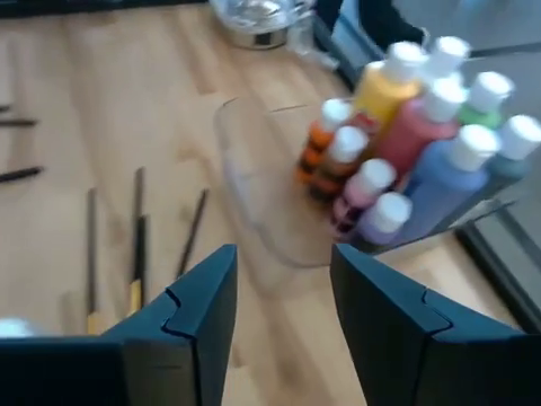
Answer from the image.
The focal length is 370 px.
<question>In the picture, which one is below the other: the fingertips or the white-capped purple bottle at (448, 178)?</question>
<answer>the fingertips</answer>
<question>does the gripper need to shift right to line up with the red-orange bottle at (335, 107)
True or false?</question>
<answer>true</answer>
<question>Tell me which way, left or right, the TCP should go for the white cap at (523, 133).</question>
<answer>right</answer>
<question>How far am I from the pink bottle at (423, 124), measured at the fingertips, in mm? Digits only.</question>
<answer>236</answer>
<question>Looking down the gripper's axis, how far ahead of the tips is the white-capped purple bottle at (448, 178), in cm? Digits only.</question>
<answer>16</answer>
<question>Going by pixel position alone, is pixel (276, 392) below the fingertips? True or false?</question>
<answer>true</answer>
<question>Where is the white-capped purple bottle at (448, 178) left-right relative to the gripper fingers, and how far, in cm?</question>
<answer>right by 13</answer>
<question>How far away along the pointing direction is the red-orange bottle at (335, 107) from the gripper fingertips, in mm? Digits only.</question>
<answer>257</answer>
